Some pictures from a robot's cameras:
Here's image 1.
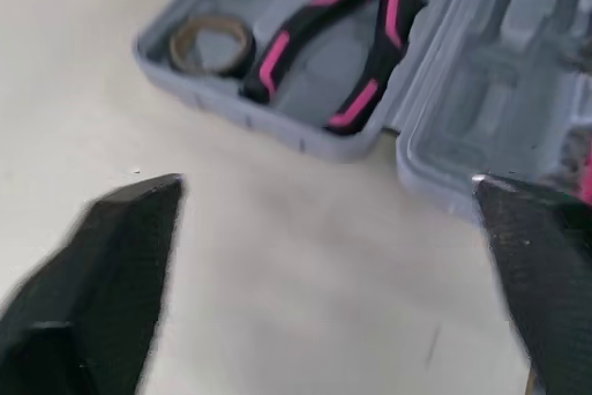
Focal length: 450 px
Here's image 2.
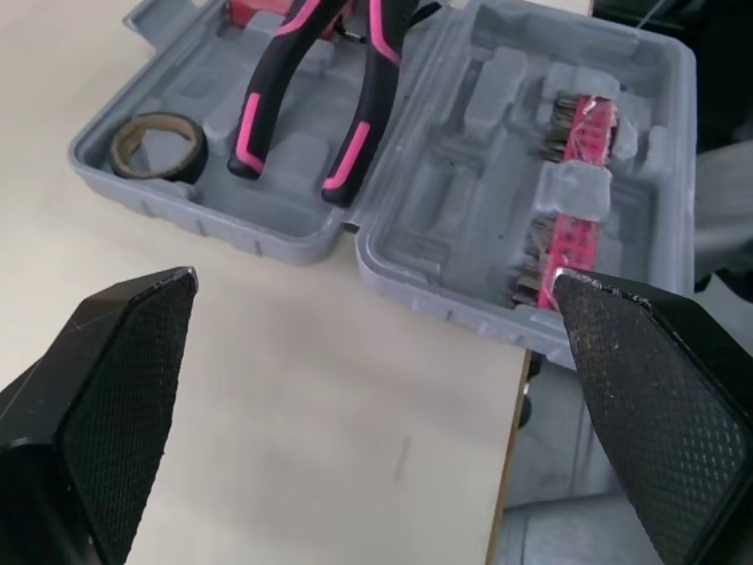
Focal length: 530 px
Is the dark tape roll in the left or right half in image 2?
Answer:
left
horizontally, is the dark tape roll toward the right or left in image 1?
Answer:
left
